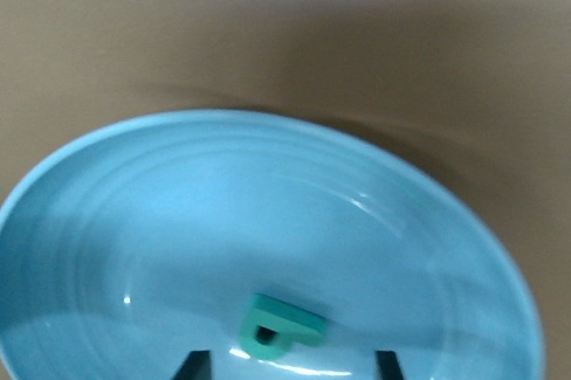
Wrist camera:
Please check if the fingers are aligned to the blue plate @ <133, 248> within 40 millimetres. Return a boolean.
False
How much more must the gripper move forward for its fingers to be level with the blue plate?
12 millimetres from the fingertips.
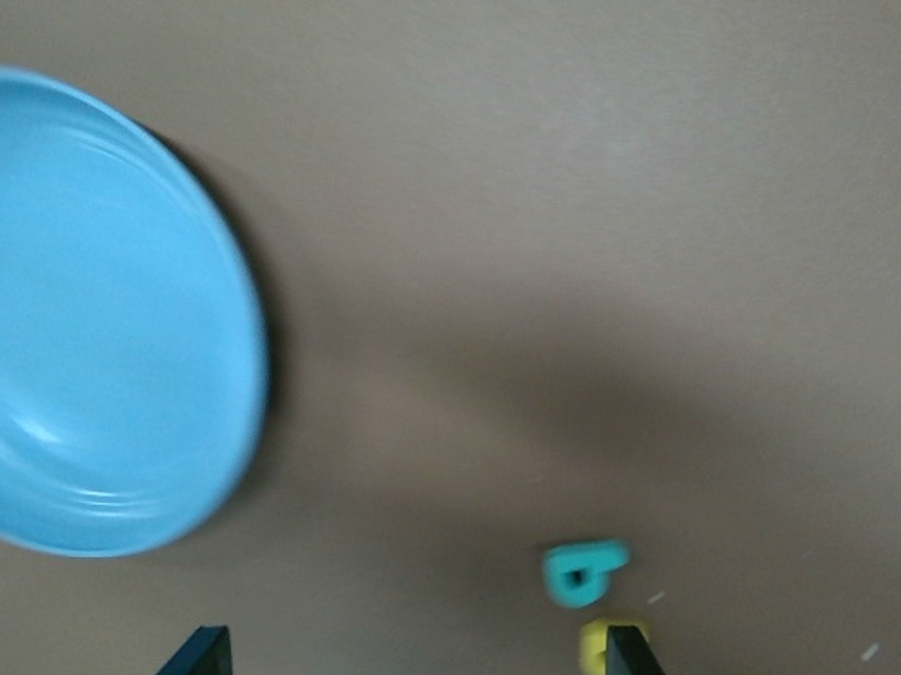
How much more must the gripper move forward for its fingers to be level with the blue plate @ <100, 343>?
116 millimetres from the fingertips.
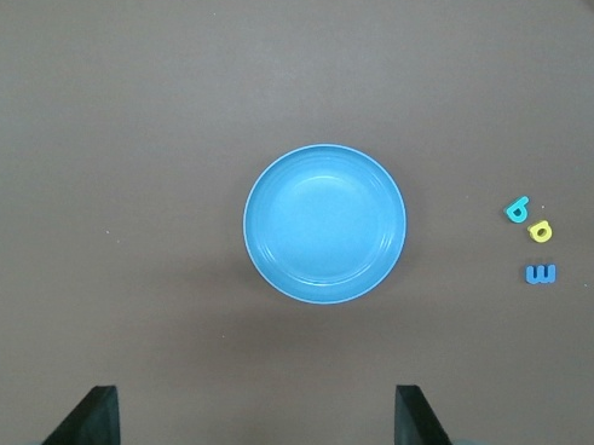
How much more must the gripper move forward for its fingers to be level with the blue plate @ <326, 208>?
428 millimetres from the fingertips.
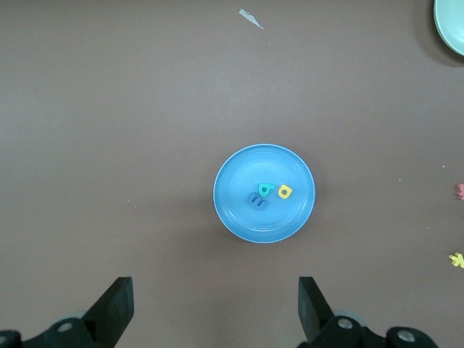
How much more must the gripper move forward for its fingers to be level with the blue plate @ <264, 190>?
400 millimetres from the fingertips.
